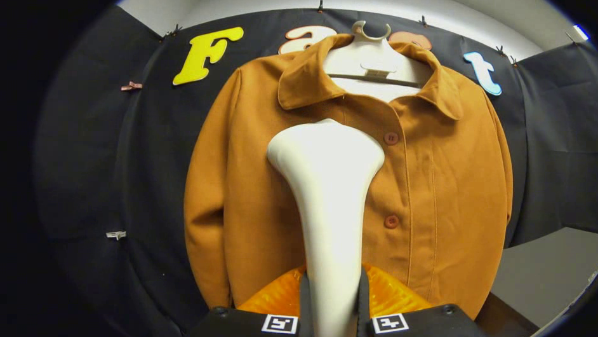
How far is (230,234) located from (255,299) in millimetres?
122

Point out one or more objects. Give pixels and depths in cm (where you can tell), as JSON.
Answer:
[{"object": "brown button-up jacket", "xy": [433, 191], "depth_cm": 18.4}, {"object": "white hanger", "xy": [372, 52]}, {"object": "white garment steamer", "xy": [328, 191]}]

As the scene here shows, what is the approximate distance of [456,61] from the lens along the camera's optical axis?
565 mm

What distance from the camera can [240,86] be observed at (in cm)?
23.7

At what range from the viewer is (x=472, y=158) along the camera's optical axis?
18.3 centimetres

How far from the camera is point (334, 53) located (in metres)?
0.24

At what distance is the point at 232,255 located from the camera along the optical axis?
0.20 metres

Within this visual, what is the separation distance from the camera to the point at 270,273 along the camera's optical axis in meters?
0.19

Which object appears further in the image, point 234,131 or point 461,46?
point 461,46

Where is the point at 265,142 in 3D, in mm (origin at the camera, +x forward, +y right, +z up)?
(213, -35, 31)

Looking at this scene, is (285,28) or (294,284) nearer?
(294,284)

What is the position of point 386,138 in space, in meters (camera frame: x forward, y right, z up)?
(0.193, 0.087, 0.036)

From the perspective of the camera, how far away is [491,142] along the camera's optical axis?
0.18 meters

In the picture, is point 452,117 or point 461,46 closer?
point 452,117

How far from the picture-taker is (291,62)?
0.23 meters

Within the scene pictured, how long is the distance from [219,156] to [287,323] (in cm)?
20.3

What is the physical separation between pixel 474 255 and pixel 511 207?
0.10 m

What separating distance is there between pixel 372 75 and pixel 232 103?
0.17m
